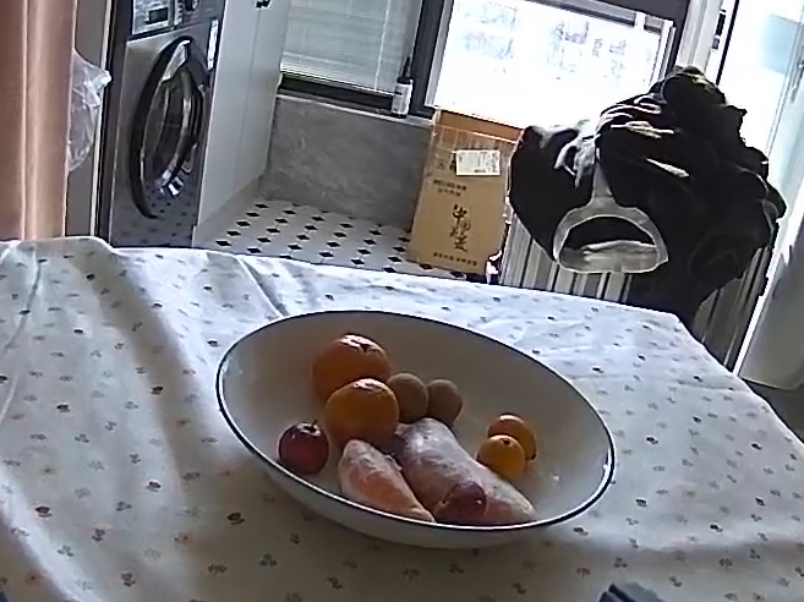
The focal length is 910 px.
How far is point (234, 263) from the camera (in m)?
0.666
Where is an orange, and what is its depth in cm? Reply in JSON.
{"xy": [346, 357], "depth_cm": 48.9}
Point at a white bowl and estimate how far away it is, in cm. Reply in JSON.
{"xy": [264, 395], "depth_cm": 47.3}
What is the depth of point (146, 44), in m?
1.778
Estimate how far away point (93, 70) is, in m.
1.538
